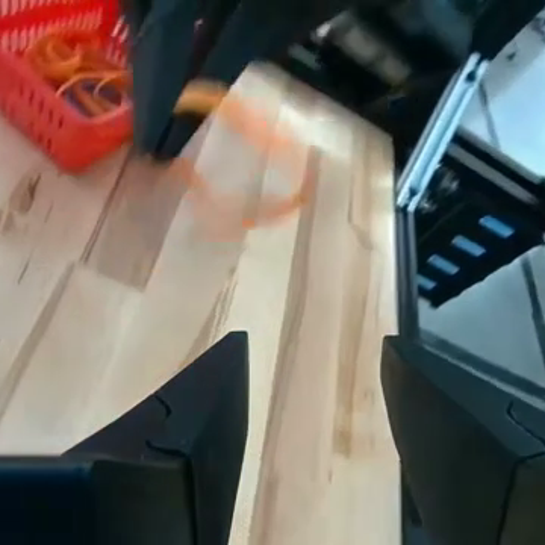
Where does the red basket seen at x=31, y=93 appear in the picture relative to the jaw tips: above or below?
In the picture, the red basket seen at x=31, y=93 is above the jaw tips.
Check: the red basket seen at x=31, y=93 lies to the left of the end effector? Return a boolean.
True
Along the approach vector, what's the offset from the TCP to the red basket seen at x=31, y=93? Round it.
About 18cm along the axis.
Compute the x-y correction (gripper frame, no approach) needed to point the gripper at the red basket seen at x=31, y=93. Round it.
Move 14cm to the left and 6cm up.
